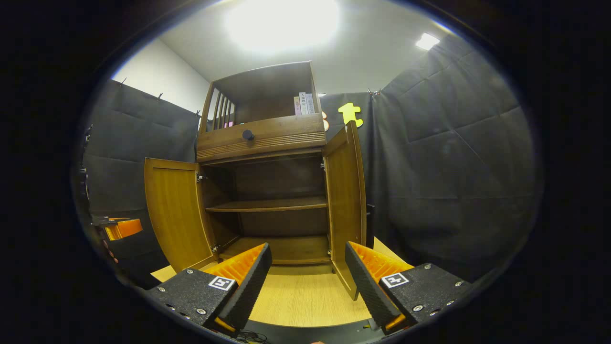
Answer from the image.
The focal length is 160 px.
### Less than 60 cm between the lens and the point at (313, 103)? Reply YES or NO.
NO.

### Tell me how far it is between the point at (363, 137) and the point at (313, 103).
Around 62.8 cm, point to point.

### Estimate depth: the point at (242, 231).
Somewhere near 90.9 cm.

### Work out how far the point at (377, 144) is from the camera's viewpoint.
The camera is 114.2 cm from the point at (377, 144).

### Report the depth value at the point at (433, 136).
Looks like 57.8 cm.

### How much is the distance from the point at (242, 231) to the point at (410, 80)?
Roughly 161.0 cm.

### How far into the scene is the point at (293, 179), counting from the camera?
I'd estimate 90.1 cm.

